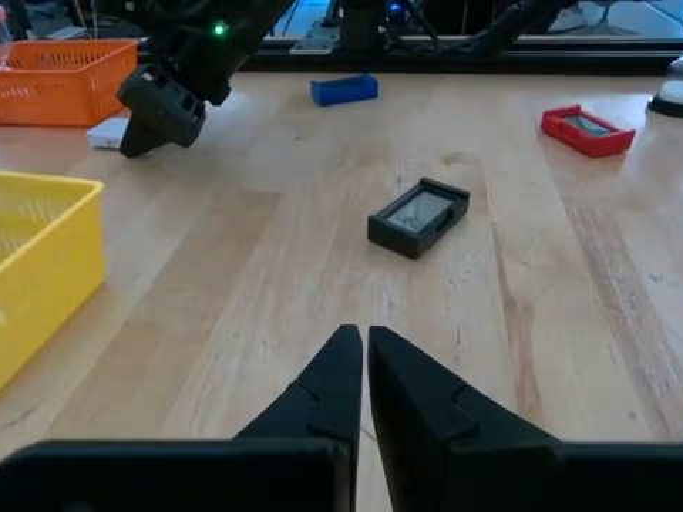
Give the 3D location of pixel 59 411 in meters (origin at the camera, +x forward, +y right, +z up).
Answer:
(0.186, -0.119, -0.066)

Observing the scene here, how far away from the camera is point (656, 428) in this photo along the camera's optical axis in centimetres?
17.8

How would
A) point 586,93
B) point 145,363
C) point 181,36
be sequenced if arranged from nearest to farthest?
point 145,363 < point 181,36 < point 586,93

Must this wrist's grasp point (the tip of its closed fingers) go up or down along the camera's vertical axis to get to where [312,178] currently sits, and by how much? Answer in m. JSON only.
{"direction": "up", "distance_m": 0.078}

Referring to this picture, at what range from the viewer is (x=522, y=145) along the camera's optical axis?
0.38 m

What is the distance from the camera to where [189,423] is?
18.2 centimetres

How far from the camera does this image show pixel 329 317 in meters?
0.23

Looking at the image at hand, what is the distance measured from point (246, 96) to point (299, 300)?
0.33m

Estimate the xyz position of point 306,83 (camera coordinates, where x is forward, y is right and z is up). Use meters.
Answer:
(0.520, -0.040, 0.195)

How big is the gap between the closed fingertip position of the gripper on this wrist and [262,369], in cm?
10.7

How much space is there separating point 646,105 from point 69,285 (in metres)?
0.49

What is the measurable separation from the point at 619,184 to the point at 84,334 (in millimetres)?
346

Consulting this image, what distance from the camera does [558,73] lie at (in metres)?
0.51

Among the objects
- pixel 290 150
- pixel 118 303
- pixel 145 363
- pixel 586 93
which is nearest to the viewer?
pixel 145 363

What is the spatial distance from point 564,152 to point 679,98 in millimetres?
139

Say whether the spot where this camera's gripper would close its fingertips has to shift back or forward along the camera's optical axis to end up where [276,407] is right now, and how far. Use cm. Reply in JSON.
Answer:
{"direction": "back", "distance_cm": 4.4}

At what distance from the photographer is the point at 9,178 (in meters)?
0.24

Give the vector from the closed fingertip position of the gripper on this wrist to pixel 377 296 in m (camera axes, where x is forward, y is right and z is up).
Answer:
(0.131, 0.014, -0.001)

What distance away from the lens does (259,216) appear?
0.30m

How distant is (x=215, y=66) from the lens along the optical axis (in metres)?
0.34

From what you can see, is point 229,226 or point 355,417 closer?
point 355,417

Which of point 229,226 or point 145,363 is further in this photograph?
point 229,226

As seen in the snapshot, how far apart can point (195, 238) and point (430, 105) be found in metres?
0.28

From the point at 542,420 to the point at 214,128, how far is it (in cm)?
36.2

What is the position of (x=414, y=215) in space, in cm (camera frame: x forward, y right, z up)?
(27.7, 4.3, 2.4)

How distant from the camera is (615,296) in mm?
236

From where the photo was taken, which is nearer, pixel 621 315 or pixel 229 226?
pixel 621 315
